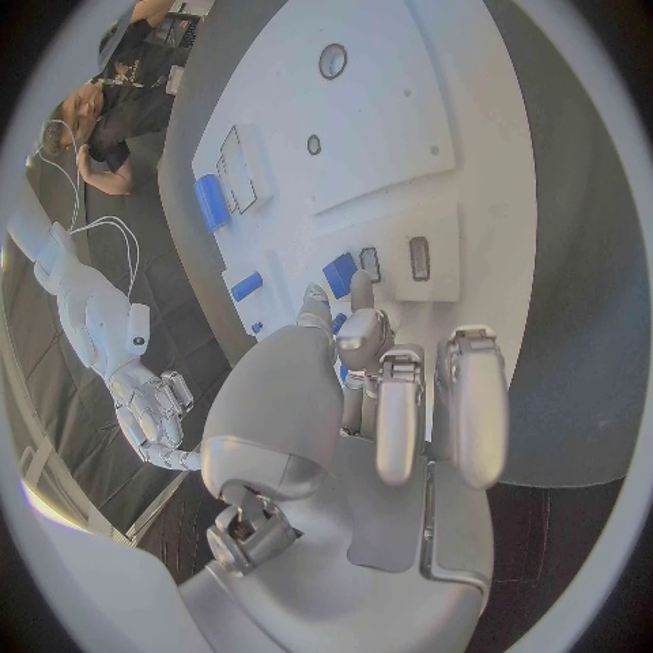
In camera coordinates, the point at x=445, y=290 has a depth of four inches.
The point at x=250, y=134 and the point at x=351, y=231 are five inches apart.
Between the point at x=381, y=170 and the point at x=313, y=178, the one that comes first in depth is the point at x=381, y=170.
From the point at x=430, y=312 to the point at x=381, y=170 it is four inches.
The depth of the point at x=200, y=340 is thirty-nine inches.
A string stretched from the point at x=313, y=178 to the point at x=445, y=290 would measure five inches.
